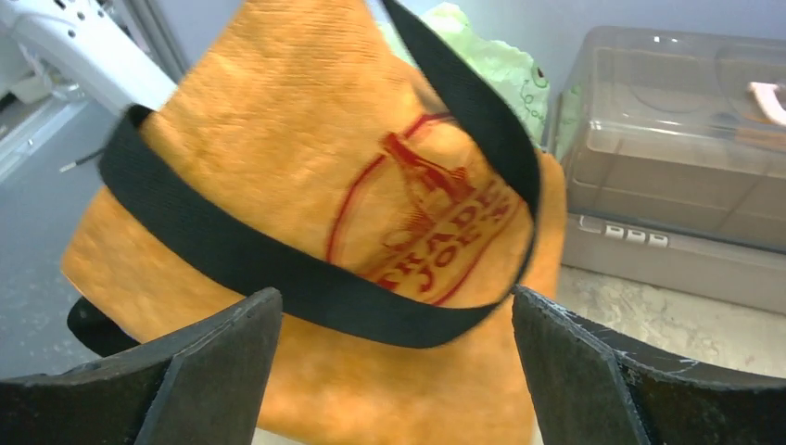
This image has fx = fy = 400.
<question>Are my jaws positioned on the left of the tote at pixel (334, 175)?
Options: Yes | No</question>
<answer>No</answer>
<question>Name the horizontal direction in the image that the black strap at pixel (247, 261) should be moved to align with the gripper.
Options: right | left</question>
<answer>right</answer>
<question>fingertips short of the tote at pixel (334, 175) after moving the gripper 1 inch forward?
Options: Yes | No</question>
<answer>Yes</answer>
